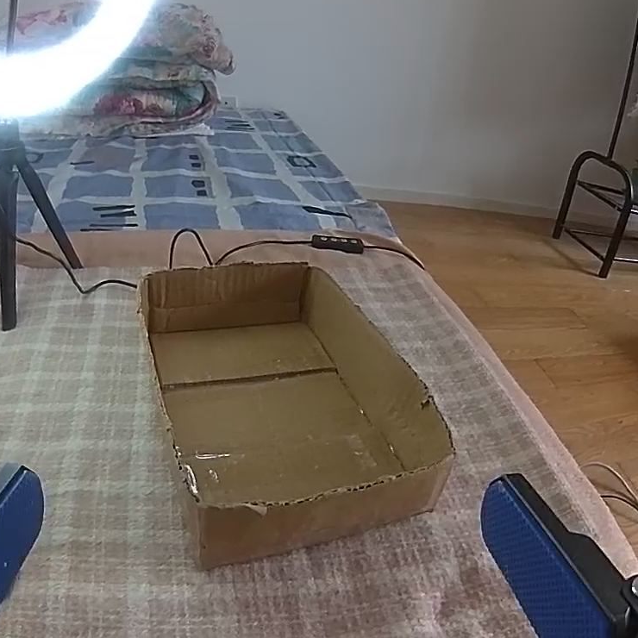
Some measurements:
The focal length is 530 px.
When the cardboard box seen at (303,428) is the comparison point, does the clothes rack seen at (614,198) sit farther from the camera or closer to it?
=> Farther.
Relative to the clothes rack seen at (614,198), is the cardboard box seen at (303,428) up or down in the image?
=> Down.
Is the cardboard box seen at (303,428) narrow enough to fit between the fingers when they open to 46 cm?
=> Yes.
in this photo, which way does the clothes rack seen at (614,198) have to slide to end up at the cardboard box seen at (303,428): right or left?
=> Left.
